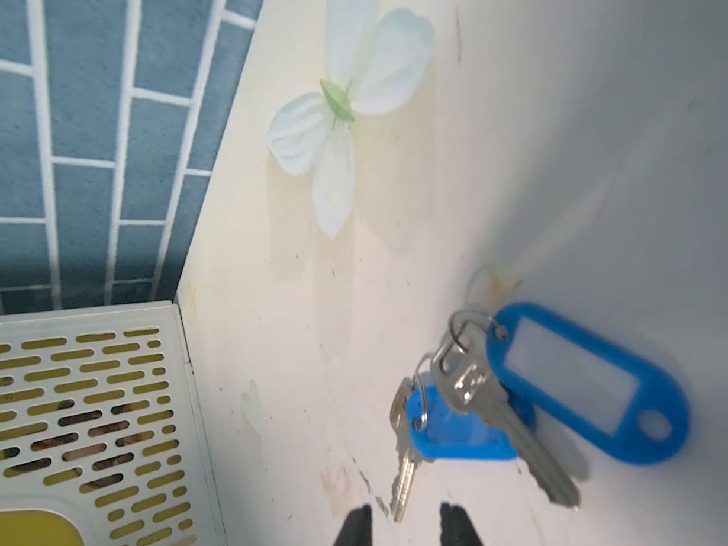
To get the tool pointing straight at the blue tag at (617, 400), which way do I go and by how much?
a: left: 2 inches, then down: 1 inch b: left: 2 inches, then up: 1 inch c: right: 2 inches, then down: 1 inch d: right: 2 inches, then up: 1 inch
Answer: d: right: 2 inches, then up: 1 inch
